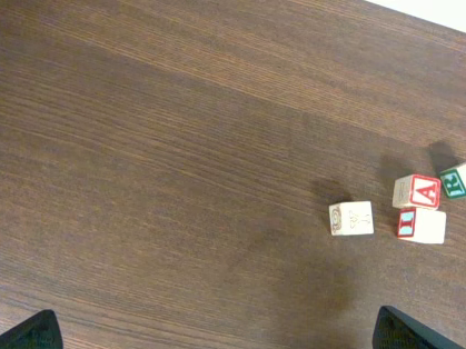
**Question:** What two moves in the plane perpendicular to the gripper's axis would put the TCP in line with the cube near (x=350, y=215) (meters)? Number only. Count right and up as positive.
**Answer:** [0.124, -0.090]

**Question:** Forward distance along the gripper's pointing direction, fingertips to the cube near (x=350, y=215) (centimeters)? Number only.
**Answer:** 23.0

